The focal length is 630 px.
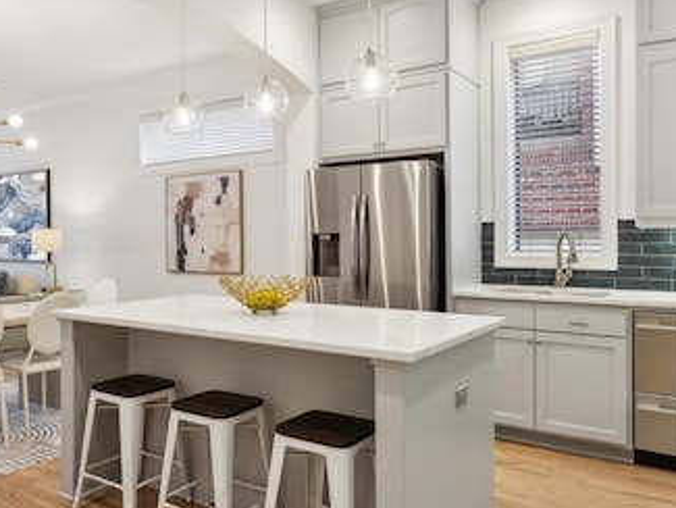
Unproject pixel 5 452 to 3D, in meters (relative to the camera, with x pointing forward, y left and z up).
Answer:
(3.53, 1.97, -1.17)

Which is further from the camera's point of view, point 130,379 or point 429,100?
point 429,100

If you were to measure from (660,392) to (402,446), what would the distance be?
2.09 m

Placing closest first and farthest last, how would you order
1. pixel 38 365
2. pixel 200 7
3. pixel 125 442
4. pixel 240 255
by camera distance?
pixel 125 442, pixel 200 7, pixel 38 365, pixel 240 255

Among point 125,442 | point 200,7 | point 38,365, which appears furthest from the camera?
point 38,365

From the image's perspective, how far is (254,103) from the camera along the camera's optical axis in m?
2.88

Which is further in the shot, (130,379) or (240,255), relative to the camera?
(240,255)

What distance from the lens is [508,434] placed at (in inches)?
160

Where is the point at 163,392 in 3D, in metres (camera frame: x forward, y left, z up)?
(2.77, 0.79, -0.62)

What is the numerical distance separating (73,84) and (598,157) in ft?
16.2

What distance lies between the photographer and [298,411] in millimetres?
2627

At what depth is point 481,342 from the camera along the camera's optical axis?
105 inches

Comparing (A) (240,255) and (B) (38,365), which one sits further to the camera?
(A) (240,255)

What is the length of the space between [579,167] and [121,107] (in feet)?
14.5

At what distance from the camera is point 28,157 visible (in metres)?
7.20

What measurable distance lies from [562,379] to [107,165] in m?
4.87

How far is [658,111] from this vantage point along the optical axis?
3732 millimetres

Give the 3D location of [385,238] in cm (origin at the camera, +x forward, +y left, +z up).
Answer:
(403, -28, 10)

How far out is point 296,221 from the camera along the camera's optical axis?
175 inches

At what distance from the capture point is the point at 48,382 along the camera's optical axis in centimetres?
463

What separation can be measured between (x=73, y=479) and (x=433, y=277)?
232 centimetres

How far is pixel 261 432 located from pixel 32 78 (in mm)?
4957

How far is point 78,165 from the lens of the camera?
22.0 ft
